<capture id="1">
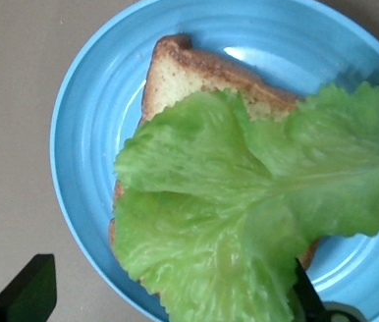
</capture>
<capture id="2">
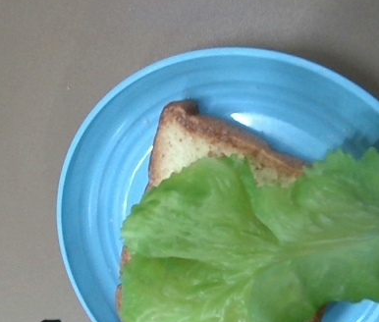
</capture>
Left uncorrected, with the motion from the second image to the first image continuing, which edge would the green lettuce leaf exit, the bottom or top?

Top

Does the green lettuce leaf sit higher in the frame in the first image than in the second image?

Yes

